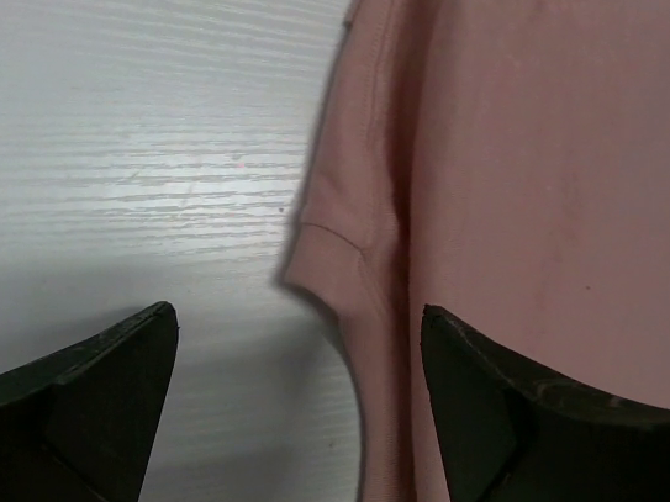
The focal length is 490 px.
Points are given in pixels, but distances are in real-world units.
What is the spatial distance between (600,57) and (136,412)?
0.26m

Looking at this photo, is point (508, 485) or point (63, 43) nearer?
point (508, 485)

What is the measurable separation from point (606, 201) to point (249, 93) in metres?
0.18

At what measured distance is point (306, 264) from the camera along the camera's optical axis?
17.9 cm

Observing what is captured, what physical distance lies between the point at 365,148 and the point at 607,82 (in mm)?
145

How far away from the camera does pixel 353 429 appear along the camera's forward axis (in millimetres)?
190

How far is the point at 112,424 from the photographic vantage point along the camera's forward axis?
3.95 inches

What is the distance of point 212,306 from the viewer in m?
0.17

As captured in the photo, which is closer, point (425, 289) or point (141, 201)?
point (141, 201)

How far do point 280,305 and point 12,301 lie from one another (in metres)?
0.09

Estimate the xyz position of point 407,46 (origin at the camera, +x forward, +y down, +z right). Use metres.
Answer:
(0.193, -0.081, 0.029)

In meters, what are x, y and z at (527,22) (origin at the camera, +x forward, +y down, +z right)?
(0.229, -0.106, 0.089)

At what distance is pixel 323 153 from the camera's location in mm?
184

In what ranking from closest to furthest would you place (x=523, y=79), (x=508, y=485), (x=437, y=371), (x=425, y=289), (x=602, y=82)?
(x=508, y=485)
(x=437, y=371)
(x=425, y=289)
(x=523, y=79)
(x=602, y=82)

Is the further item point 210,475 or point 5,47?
point 210,475

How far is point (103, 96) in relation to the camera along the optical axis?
15.5 centimetres

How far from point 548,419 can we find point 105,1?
6.81 inches

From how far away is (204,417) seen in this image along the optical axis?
166 millimetres

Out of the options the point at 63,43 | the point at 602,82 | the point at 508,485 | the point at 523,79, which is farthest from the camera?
the point at 602,82

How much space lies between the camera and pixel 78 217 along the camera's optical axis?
0.496ft

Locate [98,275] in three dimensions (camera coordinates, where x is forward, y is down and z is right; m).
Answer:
(0.153, 0.008, -0.077)

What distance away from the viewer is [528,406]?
74mm

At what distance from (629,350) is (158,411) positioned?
0.771ft
